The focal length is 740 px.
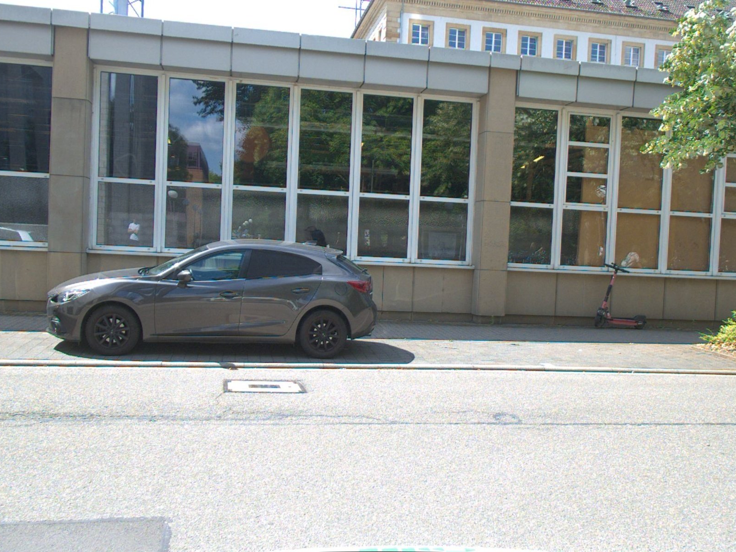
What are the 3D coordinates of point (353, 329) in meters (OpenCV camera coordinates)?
(-0.20, 0.69, 9.97)

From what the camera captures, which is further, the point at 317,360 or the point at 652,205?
the point at 652,205

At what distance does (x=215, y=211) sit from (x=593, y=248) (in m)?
7.55

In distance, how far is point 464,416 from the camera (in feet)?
22.5

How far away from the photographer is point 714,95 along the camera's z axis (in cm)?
1029

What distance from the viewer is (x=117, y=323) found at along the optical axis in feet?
31.0

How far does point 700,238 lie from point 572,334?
14.2 feet

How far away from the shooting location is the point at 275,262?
9889 mm

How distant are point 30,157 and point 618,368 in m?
22.0

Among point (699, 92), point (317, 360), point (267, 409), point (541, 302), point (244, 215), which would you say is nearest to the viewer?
point (267, 409)

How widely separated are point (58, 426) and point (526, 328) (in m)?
9.49

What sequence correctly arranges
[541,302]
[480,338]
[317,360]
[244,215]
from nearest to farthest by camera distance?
[317,360] < [480,338] < [244,215] < [541,302]

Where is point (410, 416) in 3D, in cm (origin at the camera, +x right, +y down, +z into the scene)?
(39, 122, 680)

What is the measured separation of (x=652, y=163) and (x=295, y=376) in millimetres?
9863

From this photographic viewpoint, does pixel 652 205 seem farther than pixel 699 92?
Yes

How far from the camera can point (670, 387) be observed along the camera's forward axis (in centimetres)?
903

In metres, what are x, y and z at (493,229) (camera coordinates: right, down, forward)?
(2.37, -0.84, 13.99)

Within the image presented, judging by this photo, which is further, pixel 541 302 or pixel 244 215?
pixel 541 302

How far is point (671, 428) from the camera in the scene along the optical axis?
6.73m

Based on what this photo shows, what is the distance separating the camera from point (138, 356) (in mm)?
9621

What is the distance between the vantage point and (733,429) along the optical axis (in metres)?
6.79

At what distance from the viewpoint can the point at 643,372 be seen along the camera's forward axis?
10.1 meters

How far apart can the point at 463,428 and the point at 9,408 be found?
13.2 ft
